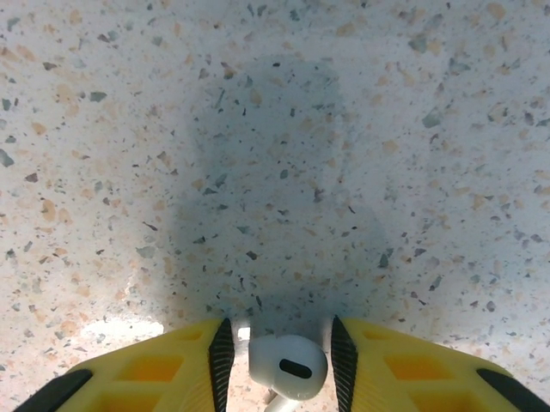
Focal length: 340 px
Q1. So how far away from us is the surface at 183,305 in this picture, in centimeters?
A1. 9.1 cm.

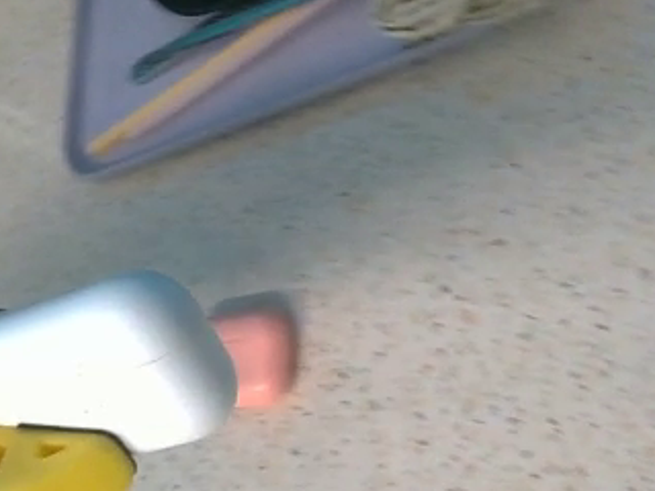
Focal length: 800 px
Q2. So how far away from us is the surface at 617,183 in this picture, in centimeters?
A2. 29.7 cm.

